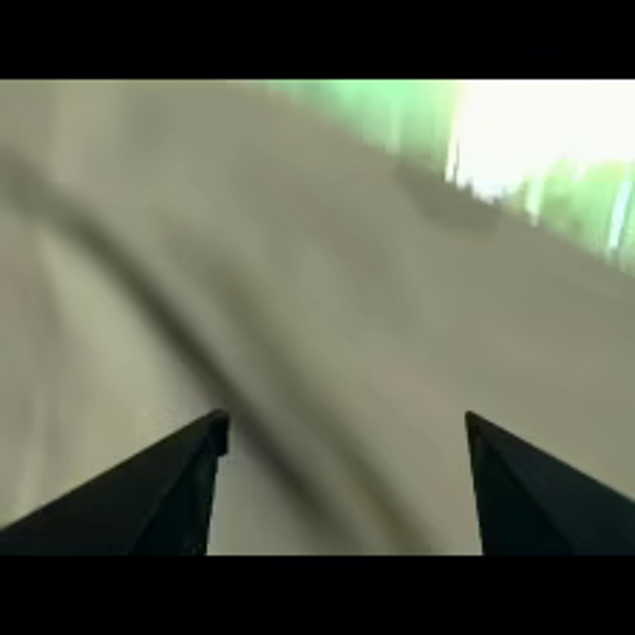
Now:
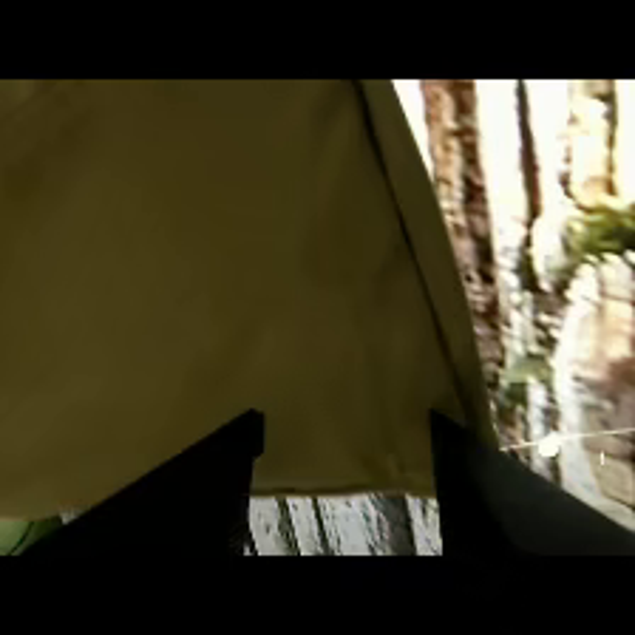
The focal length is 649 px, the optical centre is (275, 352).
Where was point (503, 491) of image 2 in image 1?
on the gripper
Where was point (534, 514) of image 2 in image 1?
on the gripper
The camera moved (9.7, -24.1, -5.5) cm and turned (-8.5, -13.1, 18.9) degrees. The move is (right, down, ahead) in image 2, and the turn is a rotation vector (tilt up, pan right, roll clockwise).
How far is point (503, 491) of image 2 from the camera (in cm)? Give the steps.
In image 1: it moves with the camera, so can't triangulate
Estimated depth ≈ 12.0 cm
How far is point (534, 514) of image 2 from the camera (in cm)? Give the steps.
In image 1: it moves with the camera, so can't triangulate
Estimated depth ≈ 11.1 cm
